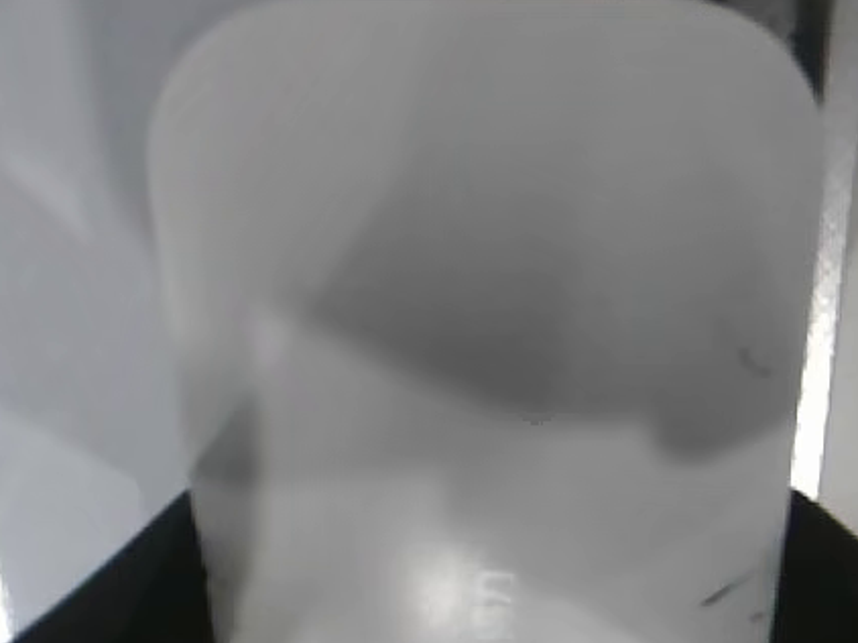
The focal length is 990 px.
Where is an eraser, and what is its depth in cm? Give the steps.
Position in the image: (482, 420)
Edge pixels: (188, 431), (789, 431)
Apparent size = 789 - 188 = 601 px
Physical size ~ 6.0 cm
Depth = focal length * physical size / apparent size = 990 * 6.0 / 601 = 9.9 cm
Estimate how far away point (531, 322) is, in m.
0.096
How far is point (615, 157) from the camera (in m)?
0.093
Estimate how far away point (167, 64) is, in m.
0.120
